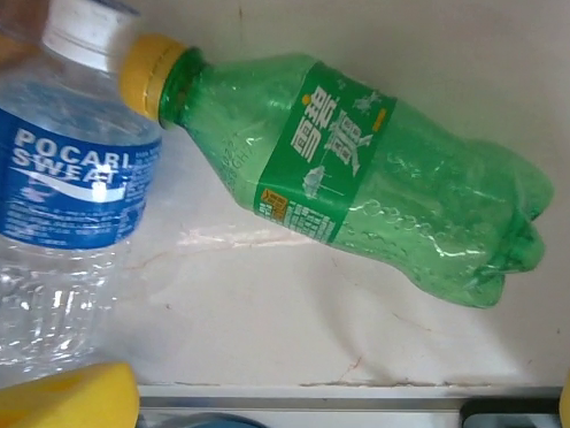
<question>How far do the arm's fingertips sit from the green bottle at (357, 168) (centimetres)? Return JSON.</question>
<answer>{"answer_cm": 7.3}</answer>
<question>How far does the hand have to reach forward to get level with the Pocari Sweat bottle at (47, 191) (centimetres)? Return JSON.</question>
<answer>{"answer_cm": 7.5}</answer>
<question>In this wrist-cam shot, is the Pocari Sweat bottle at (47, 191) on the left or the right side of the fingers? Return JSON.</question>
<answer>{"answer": "left"}</answer>
